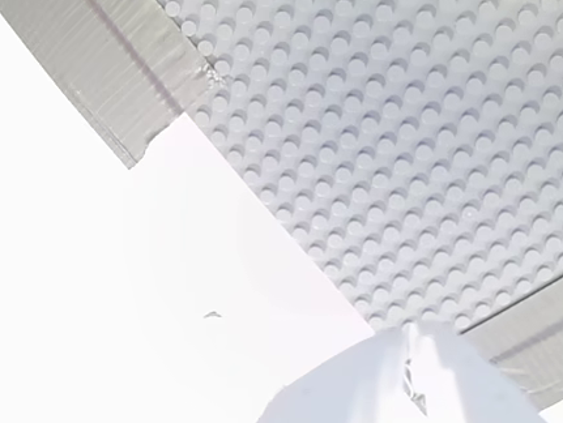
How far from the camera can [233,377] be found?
10.41 inches

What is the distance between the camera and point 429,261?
224mm

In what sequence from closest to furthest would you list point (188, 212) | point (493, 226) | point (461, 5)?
point (461, 5) → point (493, 226) → point (188, 212)

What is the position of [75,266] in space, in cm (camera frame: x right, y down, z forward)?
(-7.9, 2.1, 25.9)

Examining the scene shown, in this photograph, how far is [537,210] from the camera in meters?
0.208

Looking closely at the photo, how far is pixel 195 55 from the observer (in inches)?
8.33

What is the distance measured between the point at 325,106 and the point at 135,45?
2.49 inches

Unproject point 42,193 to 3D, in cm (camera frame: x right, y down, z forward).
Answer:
(-8.9, -0.6, 24.8)

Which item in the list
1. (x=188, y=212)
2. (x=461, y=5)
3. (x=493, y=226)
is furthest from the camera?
(x=188, y=212)

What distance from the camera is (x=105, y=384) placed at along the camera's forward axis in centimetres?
28.3

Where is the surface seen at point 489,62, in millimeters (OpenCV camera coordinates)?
(58, -42, 192)

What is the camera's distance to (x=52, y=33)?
0.219 m

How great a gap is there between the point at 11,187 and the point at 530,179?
18.3 centimetres

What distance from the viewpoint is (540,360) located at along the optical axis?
23.2 centimetres

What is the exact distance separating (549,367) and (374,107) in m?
0.111

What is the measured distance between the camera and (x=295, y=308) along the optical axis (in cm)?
24.5

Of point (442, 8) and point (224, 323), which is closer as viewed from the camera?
point (442, 8)

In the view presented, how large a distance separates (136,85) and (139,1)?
2.8cm

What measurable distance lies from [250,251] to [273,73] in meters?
0.062

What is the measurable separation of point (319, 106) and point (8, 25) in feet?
0.373

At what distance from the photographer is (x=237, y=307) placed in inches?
9.84

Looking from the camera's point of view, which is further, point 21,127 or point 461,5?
point 21,127

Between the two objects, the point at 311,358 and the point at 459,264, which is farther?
the point at 311,358
